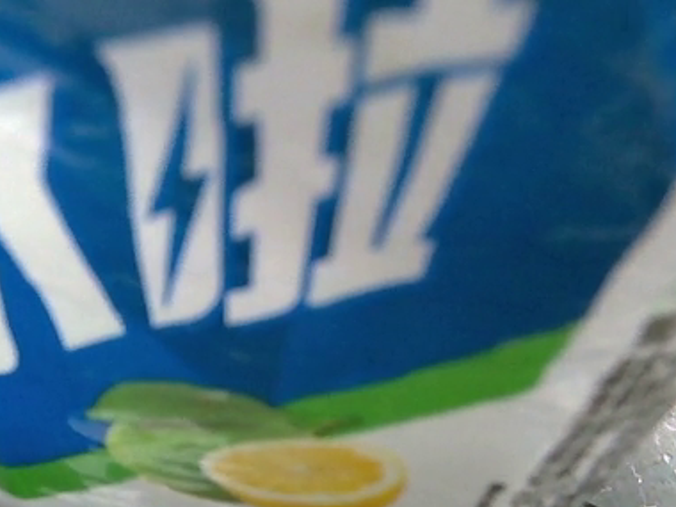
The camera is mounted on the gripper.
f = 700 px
> How far back from the lens is the spot at column 273, row 219? Use a full sentence.
Relative to the camera, the spot at column 273, row 219 sits at a depth of 4.8cm.
> which is deeper the spot at column 31, row 239 or the spot at column 667, row 440
Use a full sentence.
Of the spot at column 31, row 239 and the spot at column 667, row 440, the camera is farther from the spot at column 667, row 440.
> Say the depth of the spot at column 4, row 486. Use a full sentence.
From the lens, the spot at column 4, row 486 is about 6.7cm away.
